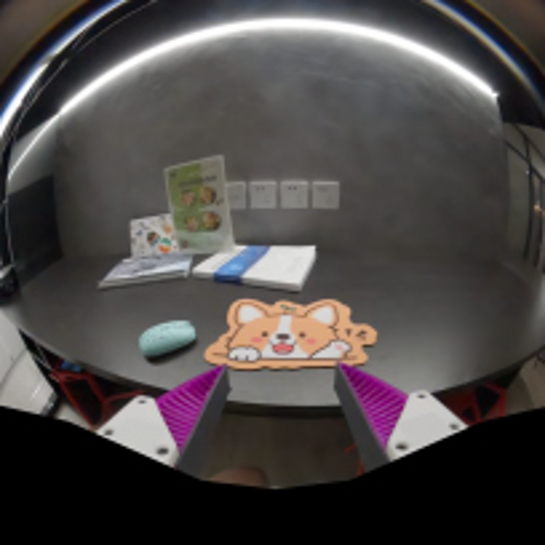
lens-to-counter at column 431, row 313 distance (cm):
41.4
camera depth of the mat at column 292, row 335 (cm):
38.6
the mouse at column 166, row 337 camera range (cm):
34.0
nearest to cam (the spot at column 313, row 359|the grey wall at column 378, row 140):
spot at column 313, row 359
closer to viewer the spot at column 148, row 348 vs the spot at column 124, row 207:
spot at column 148, row 348
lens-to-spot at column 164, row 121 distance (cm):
65.9
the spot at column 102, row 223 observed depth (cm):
83.4
